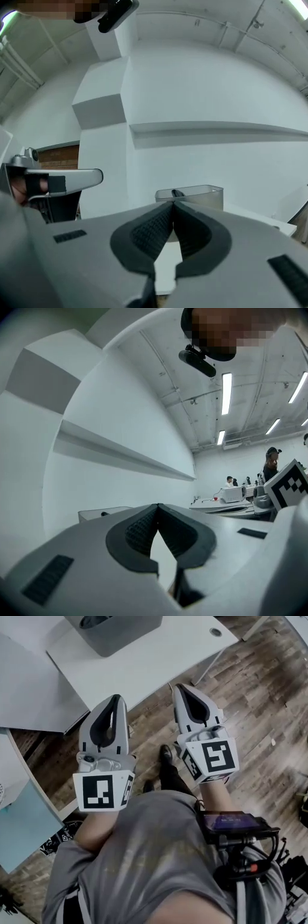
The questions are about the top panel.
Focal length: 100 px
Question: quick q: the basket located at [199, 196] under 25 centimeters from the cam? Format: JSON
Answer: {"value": false}

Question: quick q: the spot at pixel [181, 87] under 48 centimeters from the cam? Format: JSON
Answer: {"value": false}

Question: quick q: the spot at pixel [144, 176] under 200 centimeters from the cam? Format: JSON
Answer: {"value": true}

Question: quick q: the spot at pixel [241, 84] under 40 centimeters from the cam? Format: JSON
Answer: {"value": false}

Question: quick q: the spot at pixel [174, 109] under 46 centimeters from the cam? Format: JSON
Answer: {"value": false}

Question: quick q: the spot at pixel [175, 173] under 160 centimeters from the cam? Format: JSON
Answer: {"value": true}

